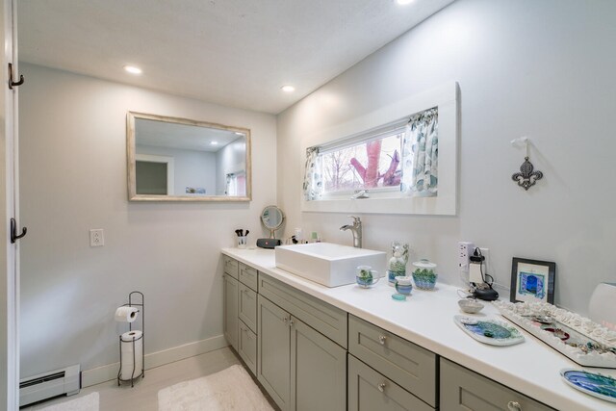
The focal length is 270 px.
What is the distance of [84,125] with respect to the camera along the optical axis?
6.84 feet

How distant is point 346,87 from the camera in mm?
2045

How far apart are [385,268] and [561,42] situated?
127cm

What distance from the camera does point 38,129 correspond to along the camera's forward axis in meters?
1.94

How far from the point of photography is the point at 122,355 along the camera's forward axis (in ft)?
6.75

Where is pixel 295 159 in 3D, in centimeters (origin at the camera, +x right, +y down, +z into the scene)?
(-13, -46, 270)

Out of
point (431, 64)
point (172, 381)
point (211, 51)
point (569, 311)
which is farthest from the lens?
point (172, 381)

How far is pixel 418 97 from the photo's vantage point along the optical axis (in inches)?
60.6

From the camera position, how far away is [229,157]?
2734mm

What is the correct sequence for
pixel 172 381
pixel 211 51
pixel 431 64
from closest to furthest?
pixel 431 64 → pixel 211 51 → pixel 172 381

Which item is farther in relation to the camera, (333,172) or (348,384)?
(333,172)

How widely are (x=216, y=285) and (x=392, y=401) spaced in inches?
80.1

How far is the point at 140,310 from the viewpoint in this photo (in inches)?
90.0

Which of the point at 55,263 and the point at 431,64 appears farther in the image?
the point at 55,263

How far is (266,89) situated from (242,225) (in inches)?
52.3

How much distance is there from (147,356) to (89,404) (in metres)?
0.46

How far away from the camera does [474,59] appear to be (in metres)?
1.30

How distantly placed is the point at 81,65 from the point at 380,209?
236 centimetres

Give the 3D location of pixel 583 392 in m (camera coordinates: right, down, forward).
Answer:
(0.61, 0.41, 0.60)

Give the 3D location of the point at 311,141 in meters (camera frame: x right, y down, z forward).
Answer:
(0.03, -0.58, 2.42)

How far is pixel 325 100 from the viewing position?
2268 mm

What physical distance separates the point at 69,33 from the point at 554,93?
2.51 metres

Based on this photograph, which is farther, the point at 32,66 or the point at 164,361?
the point at 164,361
